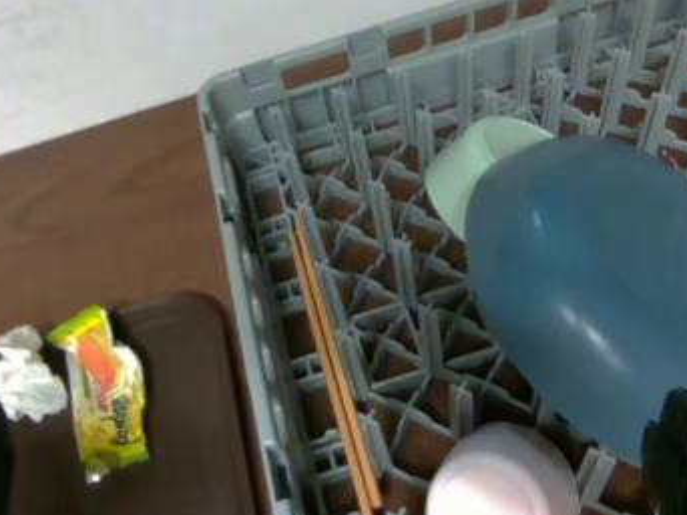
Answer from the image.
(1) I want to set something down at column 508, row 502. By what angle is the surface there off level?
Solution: 18 degrees.
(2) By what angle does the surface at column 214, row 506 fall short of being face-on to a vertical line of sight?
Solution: 2 degrees.
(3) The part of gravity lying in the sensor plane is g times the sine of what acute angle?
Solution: 35 degrees.
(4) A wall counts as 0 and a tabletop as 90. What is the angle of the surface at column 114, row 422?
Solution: 87 degrees.
